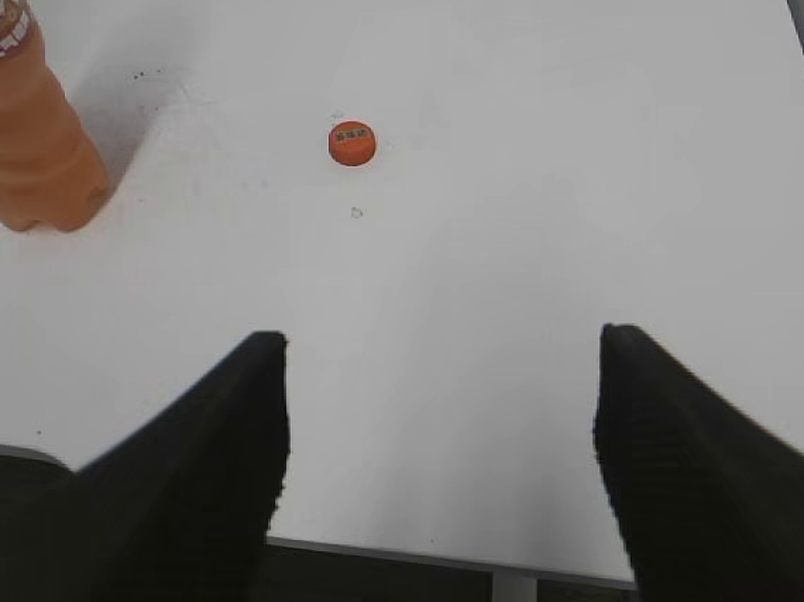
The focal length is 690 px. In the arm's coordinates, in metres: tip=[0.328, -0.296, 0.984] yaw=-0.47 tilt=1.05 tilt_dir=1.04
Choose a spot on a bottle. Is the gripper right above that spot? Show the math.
Bottle: at (54, 179)
Spot straight below the gripper: (382, 596)
Gap right in the image ≈ -0.182 m
Gap up in the image ≈ 0.192 m
Image right, in the arm's axes = (cos(yaw), sin(yaw)) = (cos(-0.47), sin(-0.47)) = (0.892, -0.453)
Image up, in the arm's axes = (-sin(yaw), cos(yaw)) = (0.453, 0.892)
Move = gap right × image right + gap up × image up = -0.182 × (0.892, -0.453) + 0.192 × (0.453, 0.892) = (-0.075, 0.254) m
Goal = tip + move = (0.328, -0.296) + (-0.075, 0.254) = (0.253, -0.042) m
Length of the move = √((-0.075)² + 0.254²) = 0.265 m
Lined up (within 0.02 m)? 0.265 ≥ 0.02, so no
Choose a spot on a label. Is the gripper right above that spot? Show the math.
Label: at (17, 20)
Spot straight below the gripper: (382, 596)
Gap right in the image ≈ -0.170 m
Gap up in the image ≈ 0.202 m
Image right, in the arm's axes = (cos(yaw), sin(yaw)) = (cos(-0.47), sin(-0.47)) = (0.892, -0.453)
Image up, in the arm's axes = (-sin(yaw), cos(yaw)) = (0.453, 0.892)
Move = gap right × image right + gap up × image up = -0.170 × (0.892, -0.453) + 0.202 × (0.453, 0.892) = (-0.060, 0.257) m
Goal = tip + move = (0.328, -0.296) + (-0.060, 0.257) = (0.268, -0.039) m
Length of the move = √((-0.060)² + 0.257²) = 0.264 m
Lined up (within 0.02 m)? 0.264 ≥ 0.02, so no
